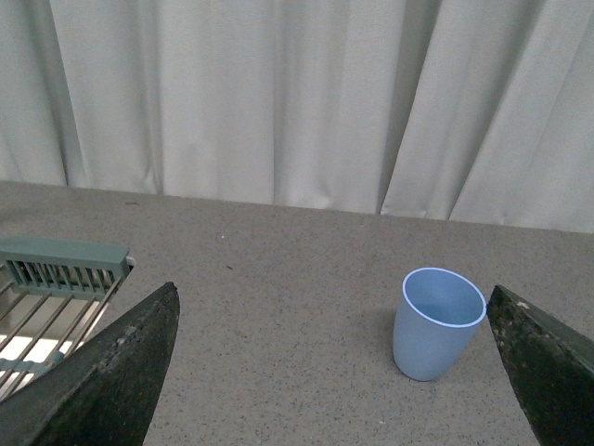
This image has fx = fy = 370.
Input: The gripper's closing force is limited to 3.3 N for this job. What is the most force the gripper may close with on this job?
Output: The closing force is limited to 3.3 N.
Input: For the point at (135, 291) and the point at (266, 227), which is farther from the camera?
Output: point at (266, 227)
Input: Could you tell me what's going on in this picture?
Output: A light blue cup and a greenish slatted rack sit on a speckled gray-brown surface in front of a pale curtain, with dark gripper fingers showing at both sides.
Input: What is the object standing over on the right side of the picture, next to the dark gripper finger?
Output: It's a light blue cup.
